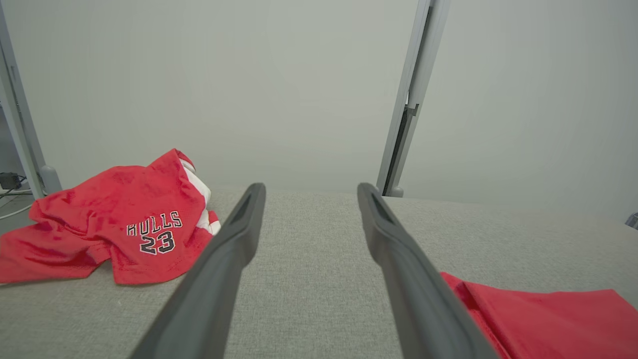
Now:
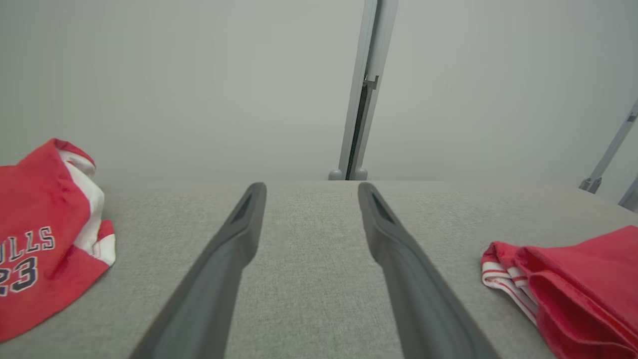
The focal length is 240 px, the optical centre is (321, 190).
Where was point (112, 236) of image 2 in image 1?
[218, 222]
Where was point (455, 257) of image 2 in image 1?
[481, 265]
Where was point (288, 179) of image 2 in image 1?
[330, 192]
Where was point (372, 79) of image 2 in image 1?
[412, 106]
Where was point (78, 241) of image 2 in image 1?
[198, 223]
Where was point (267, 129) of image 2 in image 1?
[316, 147]
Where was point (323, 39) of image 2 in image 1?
[372, 74]
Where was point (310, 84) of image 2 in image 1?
[357, 111]
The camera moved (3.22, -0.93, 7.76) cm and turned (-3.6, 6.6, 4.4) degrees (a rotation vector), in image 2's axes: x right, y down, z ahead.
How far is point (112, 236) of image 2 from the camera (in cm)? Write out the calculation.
In image 1: (218, 222)
Lens distortion: too large to triangulate
Estimated depth ≈ 22.1 cm
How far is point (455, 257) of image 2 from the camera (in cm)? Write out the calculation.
In image 1: (481, 265)
Lens distortion: small
Without the rotation = (481, 265) rotated by (3.6, -6.6, -4.4) degrees = (446, 234)
Disparity in y = 234 − 257 = -23 px
Pixels from centre = 234 − 190 = 44 px
Depth = (focal length × move down − pixels from centre × move ahead) ÷ disparity = (240 × (-0.93) − 44 × 7.76) ÷ (-23) = (-223.2 − 341.44) ÷ (-23) = -564.64 ÷ (-23) = 24.5 cm
